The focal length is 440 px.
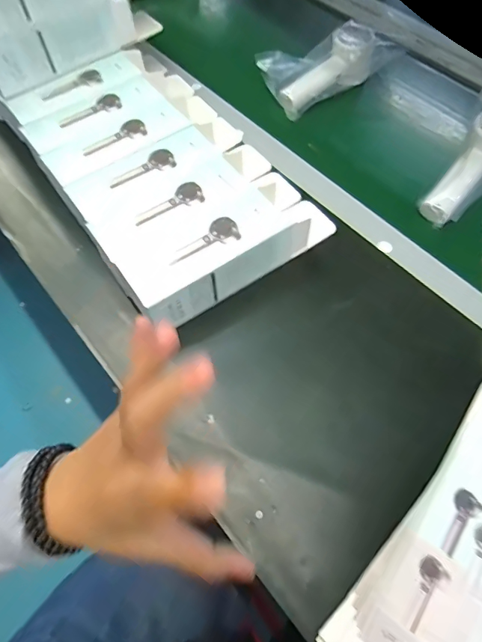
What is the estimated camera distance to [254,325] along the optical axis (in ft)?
1.441

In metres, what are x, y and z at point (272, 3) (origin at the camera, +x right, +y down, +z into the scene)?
(0.065, -0.648, 0.889)

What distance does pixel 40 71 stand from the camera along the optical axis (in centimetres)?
52.4

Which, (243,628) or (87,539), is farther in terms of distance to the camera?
(243,628)

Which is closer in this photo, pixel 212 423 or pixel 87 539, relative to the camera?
pixel 87 539

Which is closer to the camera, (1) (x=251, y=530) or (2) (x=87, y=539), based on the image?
(2) (x=87, y=539)

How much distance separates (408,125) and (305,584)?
579 mm

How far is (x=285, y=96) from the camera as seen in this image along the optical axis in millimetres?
598

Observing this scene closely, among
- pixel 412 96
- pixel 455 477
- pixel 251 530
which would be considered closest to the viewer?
pixel 455 477

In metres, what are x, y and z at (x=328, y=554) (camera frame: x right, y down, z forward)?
(0.067, 0.178, 0.333)

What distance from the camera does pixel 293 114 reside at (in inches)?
23.35

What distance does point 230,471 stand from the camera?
0.366 meters

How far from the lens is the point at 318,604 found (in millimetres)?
313

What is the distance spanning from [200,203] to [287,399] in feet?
0.693

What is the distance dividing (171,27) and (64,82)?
433 mm

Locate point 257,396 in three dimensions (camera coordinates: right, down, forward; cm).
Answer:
(1.5, 6.9, 40.3)

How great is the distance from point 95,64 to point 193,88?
13.6cm

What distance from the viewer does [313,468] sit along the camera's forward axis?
1.213ft

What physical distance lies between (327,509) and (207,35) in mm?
934

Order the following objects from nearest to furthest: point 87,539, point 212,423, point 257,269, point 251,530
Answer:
point 87,539
point 251,530
point 212,423
point 257,269

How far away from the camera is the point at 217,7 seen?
2.868ft

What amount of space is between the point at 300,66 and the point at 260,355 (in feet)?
1.470

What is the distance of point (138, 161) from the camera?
0.466 metres
